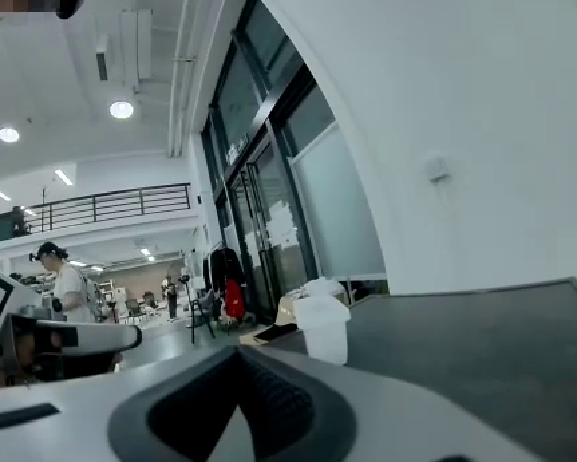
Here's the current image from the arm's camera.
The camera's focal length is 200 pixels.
What is the depth value of the spot at (272,122)?
[a] 363 cm [b] 218 cm
Answer: [b] 218 cm
Which is farther from the spot the photo was taken from, the spot at (240,85) or the spot at (281,245)?
[a] the spot at (240,85) [b] the spot at (281,245)
Answer: [a] the spot at (240,85)
Can you tell how far the spot at (169,184) is from the camera?
[a] 478 cm [b] 288 cm
Answer: [a] 478 cm
